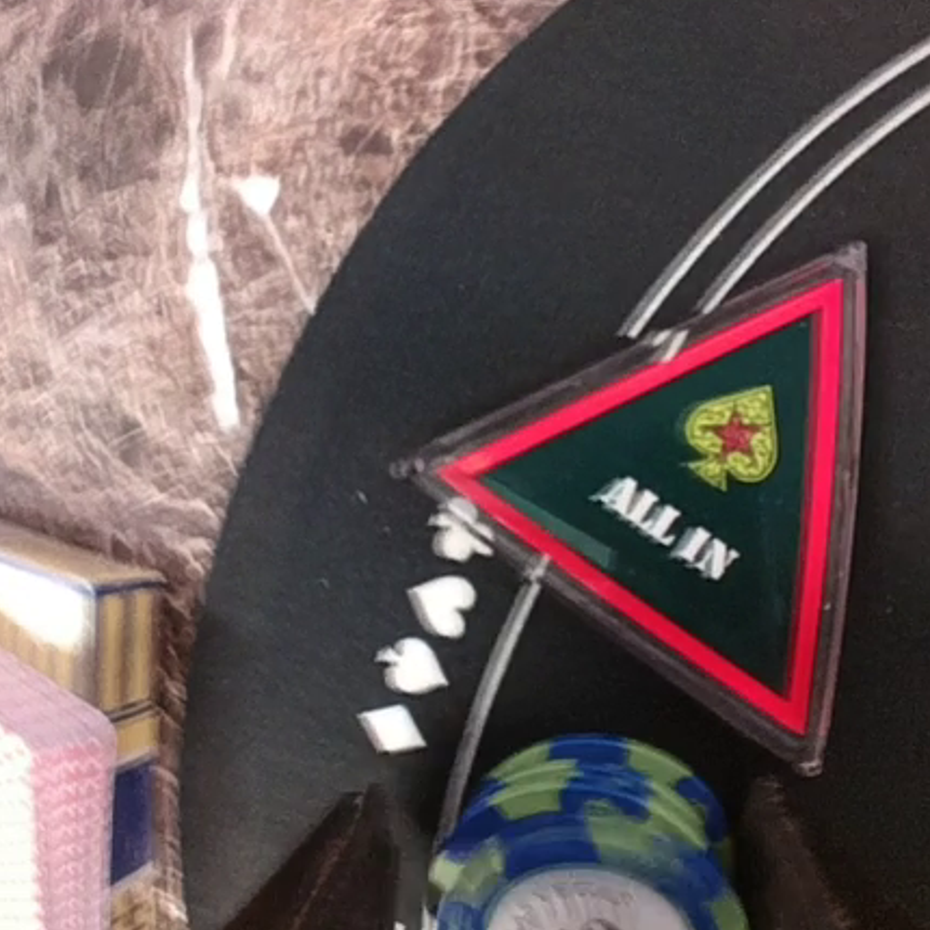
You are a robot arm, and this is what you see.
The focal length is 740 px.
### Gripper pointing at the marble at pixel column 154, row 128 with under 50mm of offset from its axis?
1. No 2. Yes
1

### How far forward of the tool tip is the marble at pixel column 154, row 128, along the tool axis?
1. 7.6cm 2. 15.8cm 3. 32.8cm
1

